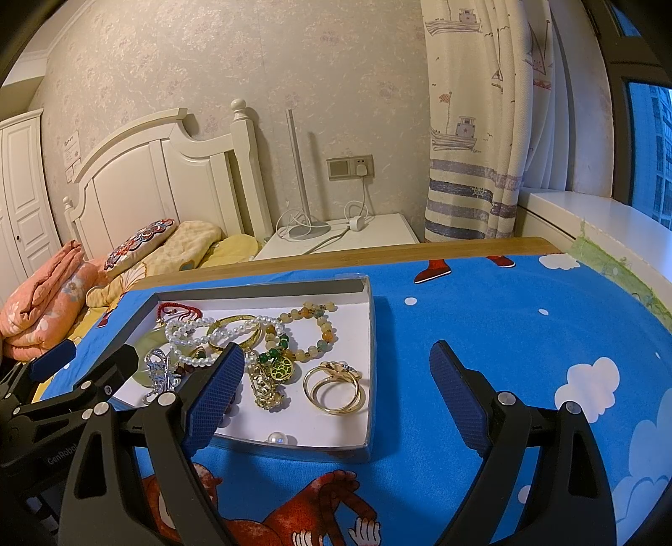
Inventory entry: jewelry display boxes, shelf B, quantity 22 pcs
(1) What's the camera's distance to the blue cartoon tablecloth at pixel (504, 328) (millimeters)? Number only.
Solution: 204
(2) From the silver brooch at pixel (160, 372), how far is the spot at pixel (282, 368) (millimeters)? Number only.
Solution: 116
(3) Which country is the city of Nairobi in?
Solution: Nairobi is in Kenya.
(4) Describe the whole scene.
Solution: A shallow box of bracelets and other jewelry sits on a blue cartoon-print cloth, with black gripper jaws in the foreground. Behind it are a white headboard, colorful bedding and a white nightstand against a patterned wall. A curtain with sailing motifs hangs beside a window on the right.
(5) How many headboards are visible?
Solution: Just one
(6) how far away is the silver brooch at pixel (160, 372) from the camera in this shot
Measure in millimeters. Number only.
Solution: 180
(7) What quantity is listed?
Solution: The listed quantity is 22 pcs.
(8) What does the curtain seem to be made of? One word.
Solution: Fabric
